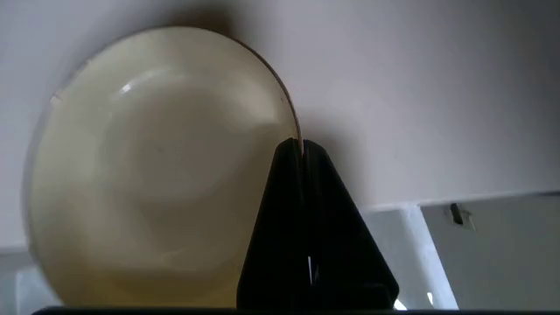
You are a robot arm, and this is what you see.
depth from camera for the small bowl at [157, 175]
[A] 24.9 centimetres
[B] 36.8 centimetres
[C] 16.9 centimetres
[C]

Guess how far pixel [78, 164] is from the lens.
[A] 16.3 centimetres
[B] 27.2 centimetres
[A]

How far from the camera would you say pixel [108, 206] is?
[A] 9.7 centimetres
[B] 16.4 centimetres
[B]

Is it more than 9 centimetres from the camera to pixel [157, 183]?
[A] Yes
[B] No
[A]

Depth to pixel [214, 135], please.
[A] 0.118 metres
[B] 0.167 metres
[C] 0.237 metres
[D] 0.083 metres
[B]

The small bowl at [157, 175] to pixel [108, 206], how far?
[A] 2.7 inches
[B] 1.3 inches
[B]

